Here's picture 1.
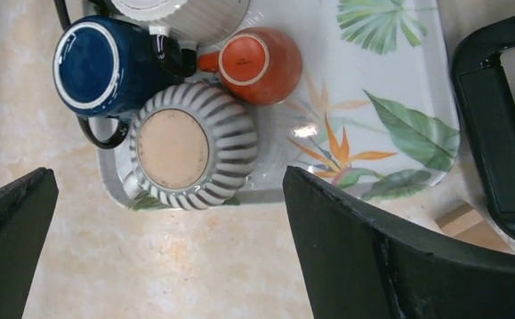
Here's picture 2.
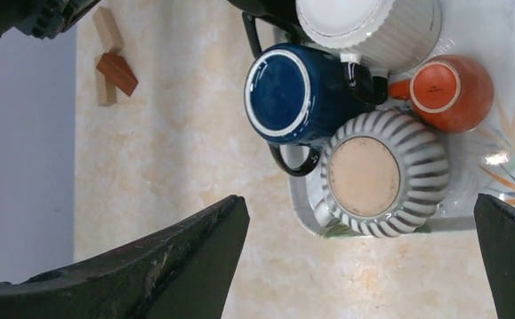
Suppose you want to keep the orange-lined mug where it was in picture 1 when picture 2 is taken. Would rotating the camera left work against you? yes
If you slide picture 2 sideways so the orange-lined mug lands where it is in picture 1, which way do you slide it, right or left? left
